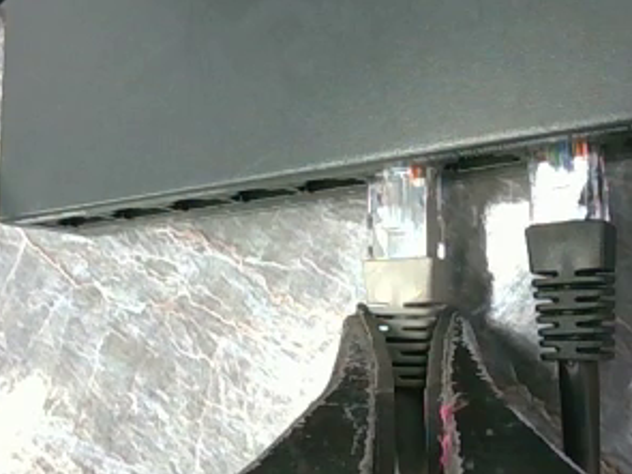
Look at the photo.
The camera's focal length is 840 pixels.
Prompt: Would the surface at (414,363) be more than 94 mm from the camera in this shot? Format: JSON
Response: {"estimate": true}

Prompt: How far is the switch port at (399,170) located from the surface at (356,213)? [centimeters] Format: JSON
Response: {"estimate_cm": 2.6}

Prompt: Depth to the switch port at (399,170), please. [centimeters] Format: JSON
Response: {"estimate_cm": 14.1}

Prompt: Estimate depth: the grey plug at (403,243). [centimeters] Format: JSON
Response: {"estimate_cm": 14.1}

